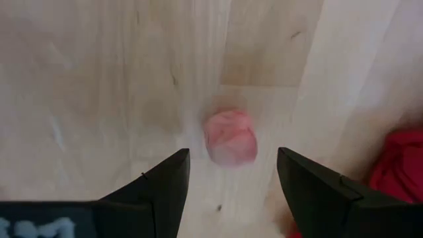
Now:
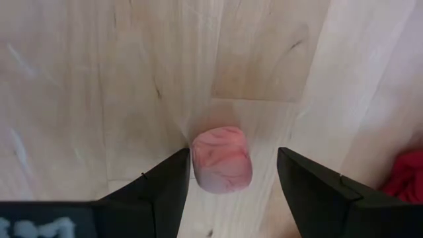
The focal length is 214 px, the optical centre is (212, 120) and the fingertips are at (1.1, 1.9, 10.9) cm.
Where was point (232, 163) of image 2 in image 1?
[240, 141]
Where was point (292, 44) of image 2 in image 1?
[292, 34]
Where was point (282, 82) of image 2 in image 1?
[283, 70]
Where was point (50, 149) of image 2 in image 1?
[81, 132]
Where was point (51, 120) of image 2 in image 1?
[82, 107]
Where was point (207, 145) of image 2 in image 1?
[218, 125]
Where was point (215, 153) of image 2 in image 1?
[225, 132]
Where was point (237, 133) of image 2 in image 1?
[244, 115]
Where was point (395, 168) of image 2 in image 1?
[385, 145]
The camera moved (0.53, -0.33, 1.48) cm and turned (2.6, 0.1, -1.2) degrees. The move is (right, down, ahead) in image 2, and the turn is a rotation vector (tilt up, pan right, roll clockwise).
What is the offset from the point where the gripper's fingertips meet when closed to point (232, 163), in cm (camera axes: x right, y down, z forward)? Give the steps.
Same point in image 1: (240, 141)
Lens distortion: small
Without the rotation = (240, 141) rotated by (-2.6, -0.1, 1.2) degrees = (239, 151)
Disparity in y = 151 - 163 = -12 px
Pixels from centre = 151 - 120 = 31 px
Depth = (focal length · move down - pixels from centre · move ahead) / disparity = (214 · (-0.33) - 31 · 1.48) / (-12) = (-70.62 - 45.88) / (-12) = -116.5 / (-12) = 9.7 cm
Right of the camera = (x - centre x) · depth / focal length = (232 - 212) · 9.7 / 214 = 0.9 cm
Down from the camera = (y - centre y) · depth / focal length = (163 - 120) · 9.7 / 214 = 1.9 cm
From the fingertips = (right, down, depth) - fingertips = (0.9, 1.9, 9.7) - (1.1, 1.9, 10.9) = (-0.2, 0.0, -1.2) cm
Between the fingers? yes
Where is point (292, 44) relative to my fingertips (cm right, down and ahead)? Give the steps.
Same point in image 1: (292, 34)
Lens distortion: small
Without the rotation = (292, 34) rotated by (-2.6, -0.1, 1.2) degrees = (292, 47)
Disparity in y = 47 - 44 = 3 px, too small to triangulate
Depth ≈ 10.2 cm
Right of the camera = (x - centre x) · depth / focal length = (292 - 212) · 10.2 / 214 = 3.8 cm
Down from the camera = (y - centre y) · depth / focal length = (44 - 120) · 10.2 / 214 = -3.6 cm
From the fingertips = (right, down, depth) - fingertips = (3.8, -3.6, 10.2) - (1.1, 1.9, 10.9) = (2.7, -5.5, -0.7) cm
Between the fingers? no
